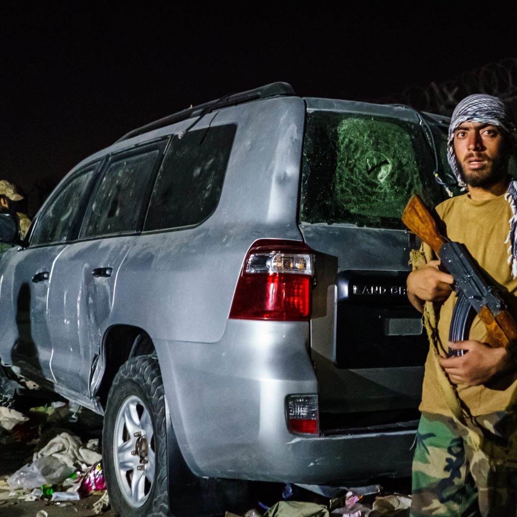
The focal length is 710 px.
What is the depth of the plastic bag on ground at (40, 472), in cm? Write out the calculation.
Endpoints: (8, 482), (74, 467)
True size ≈ 38.7 cm
Apparent size = √((74 - 8)² + (482 - 467)²) = 68 px
Depth = focal length × true size / apparent size = 710 × 38.7 / 68 = 404.1 cm
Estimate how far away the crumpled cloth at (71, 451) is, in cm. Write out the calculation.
Endpoints: (46, 444), (102, 457)
True size ≈ 34.1 cm
Apparent size = √((102 - 46)² + (457 - 444)²) = 57 px
Depth = focal length × true size / apparent size = 710 × 34.1 / 57 = 424.8 cm
